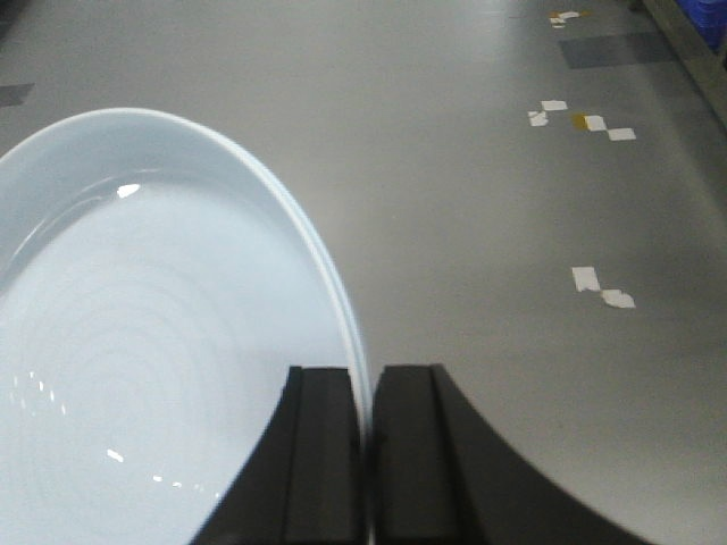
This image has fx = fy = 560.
What's the z-distance of the spot at pixel (244, 204) from the camera, in centimeters? Answer in a sentence. From the lens, the spot at pixel (244, 204) is about 15.1 centimeters away.
From the camera, how far is the pale light-blue plate located at (148, 341), in centimeters? Answer in a sentence. In this image, the depth of the pale light-blue plate located at (148, 341) is roughly 16.4 centimeters.
Depth reading at the spot at pixel (180, 150), in centimeters? Answer in a sentence. Along the camera's viewing axis, the spot at pixel (180, 150) is 15.2 centimeters out.
